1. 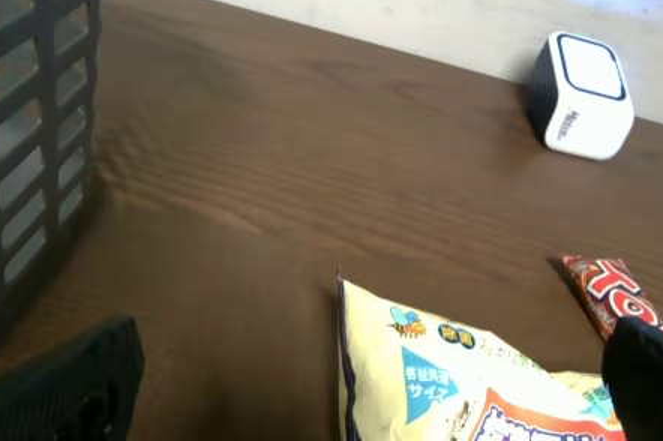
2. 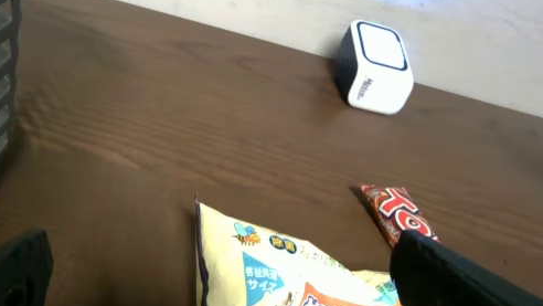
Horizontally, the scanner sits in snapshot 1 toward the right.
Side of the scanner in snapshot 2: right.
